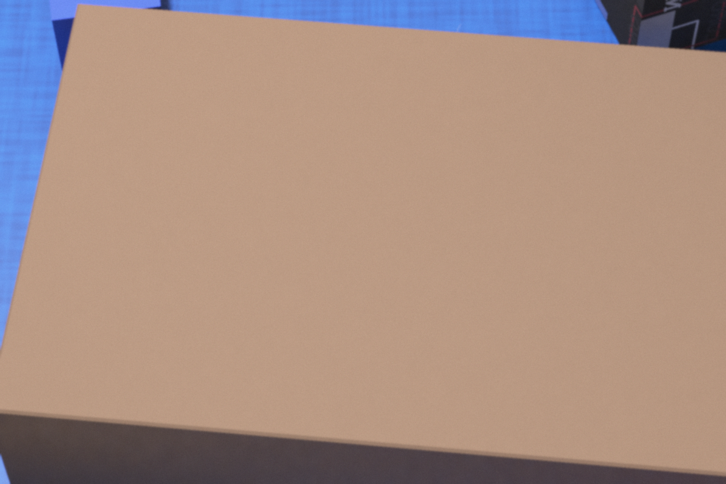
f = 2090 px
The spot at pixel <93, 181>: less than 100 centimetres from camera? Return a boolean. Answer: True
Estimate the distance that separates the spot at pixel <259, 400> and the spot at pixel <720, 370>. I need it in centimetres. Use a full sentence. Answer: The distance from the spot at pixel <259, 400> to the spot at pixel <720, 370> is 12.8 centimetres.
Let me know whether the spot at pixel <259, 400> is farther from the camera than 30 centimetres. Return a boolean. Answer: True
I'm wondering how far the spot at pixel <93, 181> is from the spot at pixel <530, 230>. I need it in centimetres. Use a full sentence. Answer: The distance separating the spot at pixel <530, 230> and the spot at pixel <93, 181> is roughly 12.9 centimetres.
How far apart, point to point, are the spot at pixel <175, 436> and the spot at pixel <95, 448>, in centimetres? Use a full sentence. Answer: The actual distance between the spot at pixel <175, 436> and the spot at pixel <95, 448> is close to 2.6 centimetres.
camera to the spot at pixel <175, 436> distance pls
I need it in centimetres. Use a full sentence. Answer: The distance from the camera to the spot at pixel <175, 436> is 57.3 centimetres.
